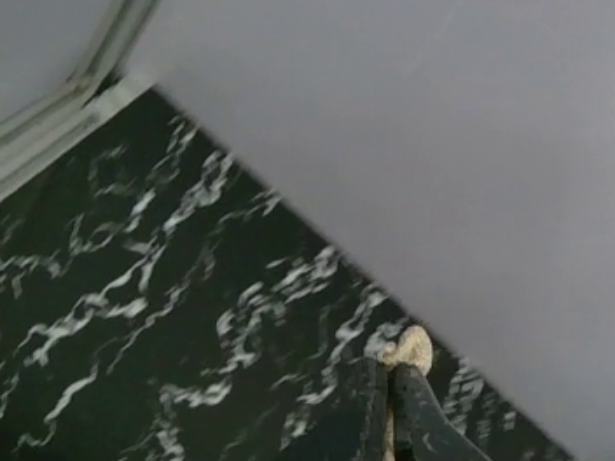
> Which has the larger depth value, pixel [393, 339] or pixel [82, 301]?
1: pixel [82, 301]
2: pixel [393, 339]
2
> I'm checking: pixel [21, 51] further than 80 cm from the camera?
1: No
2: Yes
1
> Pixel [434, 220] vs pixel [20, 323]: is the first one farther from the camera?
1: No
2: Yes
2
> Check whether the distance from the camera to pixel [551, 355] is below 200 cm.
1: Yes
2: No
1
